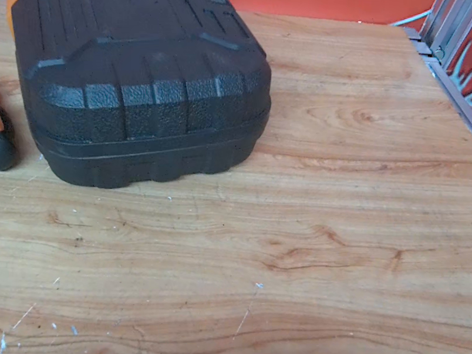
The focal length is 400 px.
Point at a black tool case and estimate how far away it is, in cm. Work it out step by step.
Position in the image: (139, 53)
Opposite edges: (17, 62), (245, 24)
Size in the image = sqrt((245 - 17)^2 + (62 - 24)^2) = 231 px
Actual size ≈ 13.0 cm
Distance from the camera = focal length * actual size / size in the image = 400 * 13.0 / 231 = 22.5 cm
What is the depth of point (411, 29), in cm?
46.2
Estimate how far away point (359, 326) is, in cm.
20.2
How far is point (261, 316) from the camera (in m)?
0.200
